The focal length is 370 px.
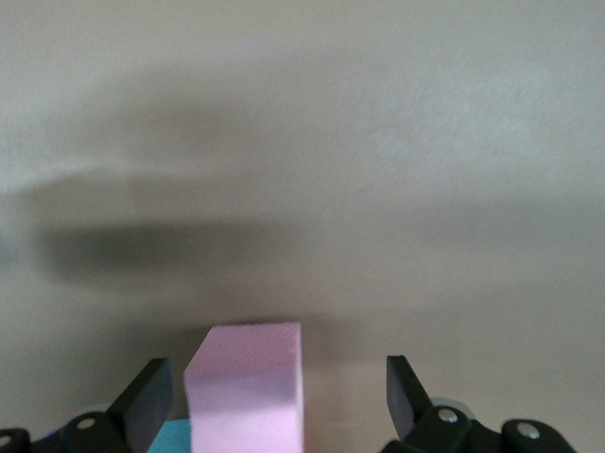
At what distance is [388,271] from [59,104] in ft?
0.782

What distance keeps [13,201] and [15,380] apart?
0.128m

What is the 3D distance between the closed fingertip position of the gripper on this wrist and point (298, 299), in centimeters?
8.2

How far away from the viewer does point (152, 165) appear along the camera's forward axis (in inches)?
9.28

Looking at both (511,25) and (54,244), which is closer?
(511,25)

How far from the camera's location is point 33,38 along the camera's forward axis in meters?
0.227

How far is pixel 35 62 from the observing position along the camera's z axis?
22.9 cm

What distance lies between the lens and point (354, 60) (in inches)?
8.88

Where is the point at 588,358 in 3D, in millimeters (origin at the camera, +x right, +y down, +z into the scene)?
(193, 89, 247)

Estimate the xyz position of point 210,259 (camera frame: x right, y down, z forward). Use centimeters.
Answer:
(-6.3, 2.1, 24.2)

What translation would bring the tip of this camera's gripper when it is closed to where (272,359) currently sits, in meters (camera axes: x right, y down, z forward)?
(-0.006, 0.011, 0.032)

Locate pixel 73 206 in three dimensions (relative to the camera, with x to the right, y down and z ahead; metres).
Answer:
(-0.153, -0.014, 0.240)

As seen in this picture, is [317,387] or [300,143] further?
[317,387]

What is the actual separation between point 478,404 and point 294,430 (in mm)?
142

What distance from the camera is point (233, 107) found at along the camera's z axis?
0.230 metres

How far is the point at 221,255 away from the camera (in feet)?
0.793

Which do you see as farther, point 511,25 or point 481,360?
point 481,360

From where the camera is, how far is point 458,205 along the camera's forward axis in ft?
0.772

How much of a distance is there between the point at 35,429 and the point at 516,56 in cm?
41.3

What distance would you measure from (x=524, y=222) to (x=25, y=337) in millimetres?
347

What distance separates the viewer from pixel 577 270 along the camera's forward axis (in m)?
0.240

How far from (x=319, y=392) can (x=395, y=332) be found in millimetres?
68

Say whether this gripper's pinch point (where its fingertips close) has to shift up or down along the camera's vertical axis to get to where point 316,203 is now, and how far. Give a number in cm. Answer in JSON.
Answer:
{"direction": "up", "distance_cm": 7.6}

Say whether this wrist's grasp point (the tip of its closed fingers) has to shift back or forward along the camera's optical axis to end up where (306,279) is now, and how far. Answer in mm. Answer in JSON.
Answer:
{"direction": "forward", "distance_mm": 79}

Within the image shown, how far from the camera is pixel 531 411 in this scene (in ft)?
0.829
